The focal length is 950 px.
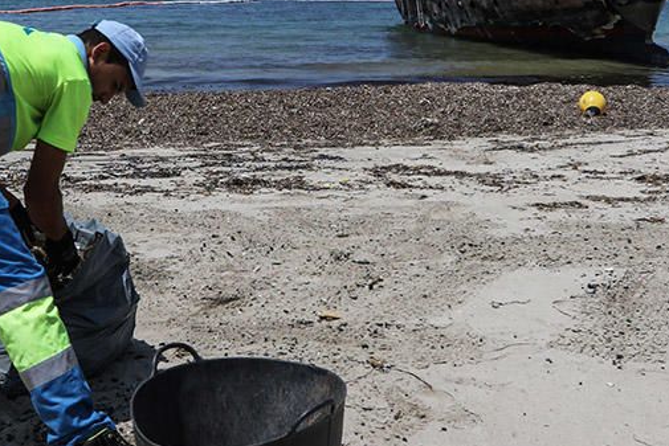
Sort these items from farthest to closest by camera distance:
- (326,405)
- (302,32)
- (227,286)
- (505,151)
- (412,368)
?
1. (302,32)
2. (505,151)
3. (227,286)
4. (412,368)
5. (326,405)

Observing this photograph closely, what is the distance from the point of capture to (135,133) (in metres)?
9.96

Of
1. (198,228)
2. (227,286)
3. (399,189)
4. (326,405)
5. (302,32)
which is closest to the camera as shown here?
(326,405)

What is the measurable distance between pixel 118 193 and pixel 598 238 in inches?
129

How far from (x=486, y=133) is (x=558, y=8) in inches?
591

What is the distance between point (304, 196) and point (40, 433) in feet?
11.6

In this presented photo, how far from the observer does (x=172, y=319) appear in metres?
4.29

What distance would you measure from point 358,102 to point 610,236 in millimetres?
7140

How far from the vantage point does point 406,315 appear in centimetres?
434

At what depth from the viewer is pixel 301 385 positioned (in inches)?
114

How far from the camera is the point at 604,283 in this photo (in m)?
4.69

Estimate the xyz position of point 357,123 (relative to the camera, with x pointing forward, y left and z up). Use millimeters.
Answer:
(10618, -251, 1114)

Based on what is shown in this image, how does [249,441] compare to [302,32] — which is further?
[302,32]

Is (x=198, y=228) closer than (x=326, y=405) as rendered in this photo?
No

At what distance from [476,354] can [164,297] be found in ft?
4.93

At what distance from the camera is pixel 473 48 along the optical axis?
26.0 m

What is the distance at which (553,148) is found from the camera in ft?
28.9

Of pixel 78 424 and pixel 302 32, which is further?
pixel 302 32

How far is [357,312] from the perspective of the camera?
4364 millimetres

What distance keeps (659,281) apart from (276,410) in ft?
8.27

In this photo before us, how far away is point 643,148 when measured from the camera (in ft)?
28.6

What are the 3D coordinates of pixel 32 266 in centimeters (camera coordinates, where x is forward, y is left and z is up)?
(282, 89, -13)

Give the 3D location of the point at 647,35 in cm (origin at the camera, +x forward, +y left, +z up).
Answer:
(2330, -767, 462)
